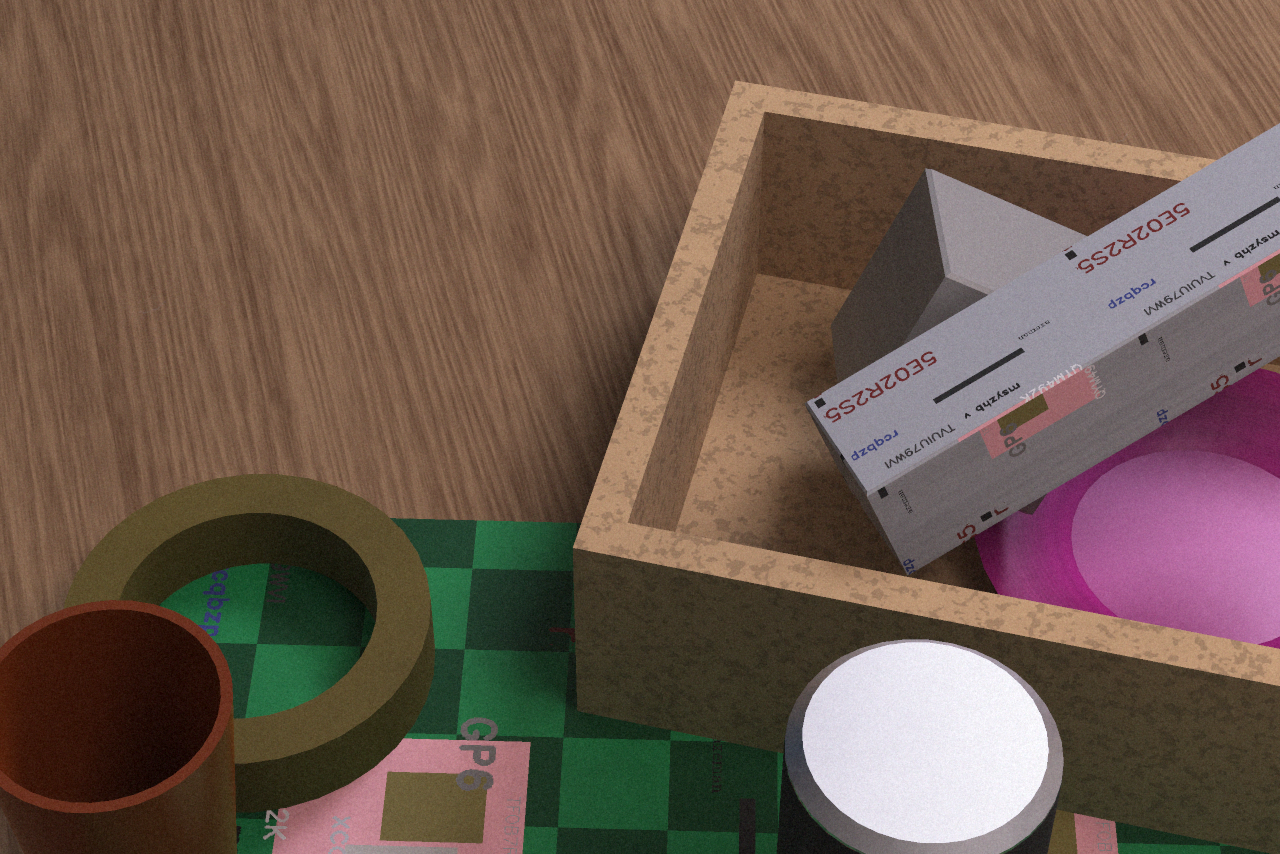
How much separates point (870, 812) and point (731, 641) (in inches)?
5.25

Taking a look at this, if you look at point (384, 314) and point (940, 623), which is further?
point (384, 314)

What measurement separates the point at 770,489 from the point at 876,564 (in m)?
0.044

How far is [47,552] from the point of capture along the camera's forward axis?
2.770 ft

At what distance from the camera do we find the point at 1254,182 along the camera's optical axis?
2.479 ft

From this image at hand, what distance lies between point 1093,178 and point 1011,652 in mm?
188

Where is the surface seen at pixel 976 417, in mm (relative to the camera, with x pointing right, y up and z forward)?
(91, 3, 738)

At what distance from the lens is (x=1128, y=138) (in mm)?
972

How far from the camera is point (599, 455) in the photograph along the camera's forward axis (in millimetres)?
871

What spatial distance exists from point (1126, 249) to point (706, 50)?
0.934 ft

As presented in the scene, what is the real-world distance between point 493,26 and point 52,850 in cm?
43.4

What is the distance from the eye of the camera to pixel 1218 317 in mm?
742

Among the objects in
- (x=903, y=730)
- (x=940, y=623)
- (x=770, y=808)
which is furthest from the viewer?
(x=770, y=808)

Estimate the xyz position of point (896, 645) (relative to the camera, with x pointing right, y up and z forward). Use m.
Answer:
(0.062, -0.053, 0.663)

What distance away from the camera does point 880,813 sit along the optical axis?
2.069 feet

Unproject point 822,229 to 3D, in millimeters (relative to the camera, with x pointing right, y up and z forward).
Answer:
(60, 65, 896)

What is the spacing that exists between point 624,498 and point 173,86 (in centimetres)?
32.0

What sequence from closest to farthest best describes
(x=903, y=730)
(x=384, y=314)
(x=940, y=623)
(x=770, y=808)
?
(x=903, y=730) < (x=940, y=623) < (x=770, y=808) < (x=384, y=314)

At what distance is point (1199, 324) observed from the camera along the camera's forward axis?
741 millimetres

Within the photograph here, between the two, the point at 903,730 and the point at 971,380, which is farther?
the point at 971,380

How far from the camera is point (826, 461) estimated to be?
86.2 centimetres

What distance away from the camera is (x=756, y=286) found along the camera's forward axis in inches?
36.00
